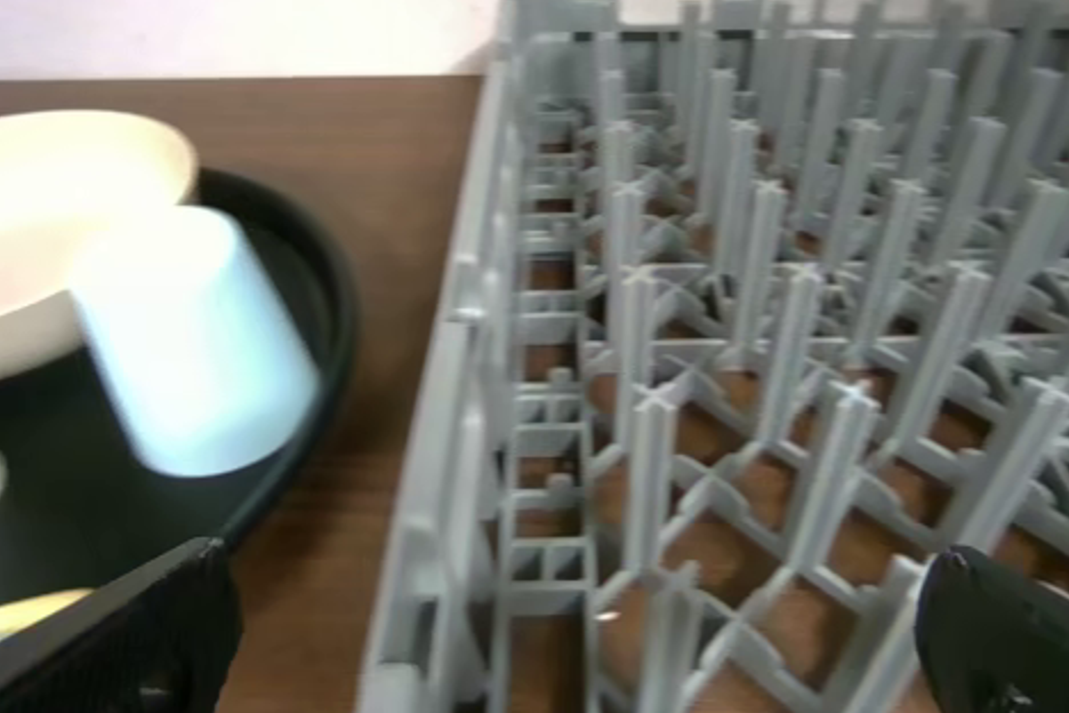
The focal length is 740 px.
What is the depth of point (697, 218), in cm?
40.4
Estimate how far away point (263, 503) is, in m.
0.253
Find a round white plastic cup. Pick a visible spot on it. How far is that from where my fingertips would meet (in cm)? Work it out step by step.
Where the fingertips would meet: pixel (576, 583), depth: about 9.5 cm
Round white plastic cup: pixel (197, 346), depth: about 25.9 cm
Ahead = object depth - fingertip depth = 25.9 - 9.5 = 16.4 cm
Right of the fingertips: about -13.4 cm
Down from the fingertips: about -2.2 cm
Straight-line distance = sqrt(ahead^2 + right^2 + down^2) = sqrt(16.4^2 + (-13.4)^2 + (-2.2)^2) = 21.3 cm
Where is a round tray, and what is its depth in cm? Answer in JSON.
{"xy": [90, 515], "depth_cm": 27.5}
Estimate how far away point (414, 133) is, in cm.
51.5
